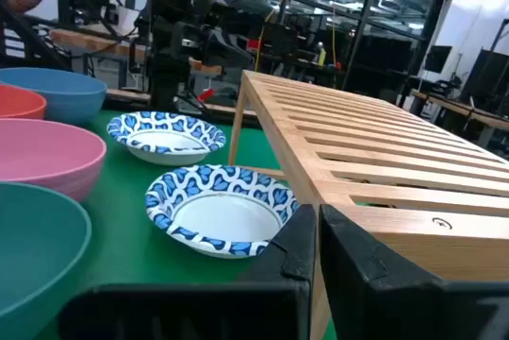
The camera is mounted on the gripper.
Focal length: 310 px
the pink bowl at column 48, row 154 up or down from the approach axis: Down.
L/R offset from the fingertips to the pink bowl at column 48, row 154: 31.4cm to the left.
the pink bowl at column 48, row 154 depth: 37.7cm.
